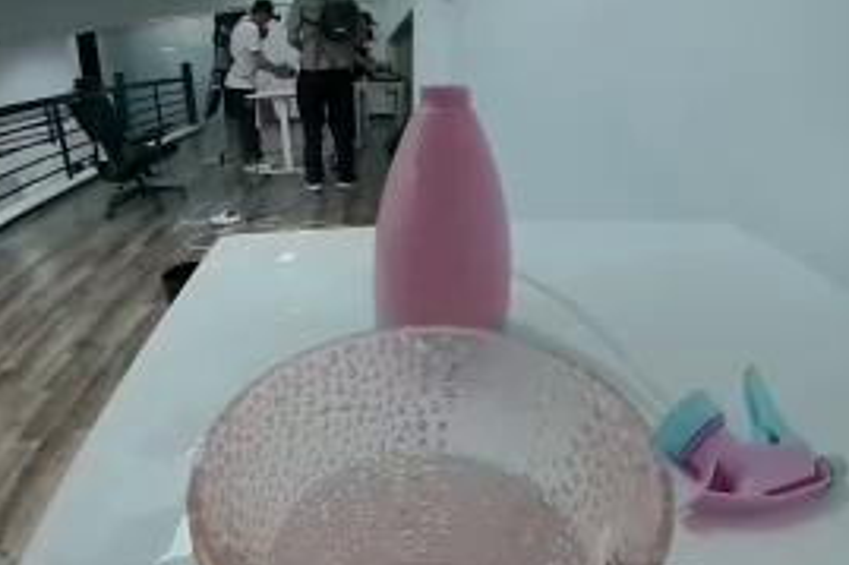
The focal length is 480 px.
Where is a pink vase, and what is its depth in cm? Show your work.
Location: (443, 206)
Edges: (380, 206), (503, 206)
Size in pixels = 503 − 380 = 123 px
Physical size ≈ 6.5 cm
Distance = focal length × physical size / size in pixels = 480 × 6.5 / 123 = 25.4 cm
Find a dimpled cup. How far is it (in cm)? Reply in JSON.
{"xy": [430, 522], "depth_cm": 9.9}
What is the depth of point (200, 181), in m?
4.158
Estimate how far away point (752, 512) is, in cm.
17.4
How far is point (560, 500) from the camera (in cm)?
9.0
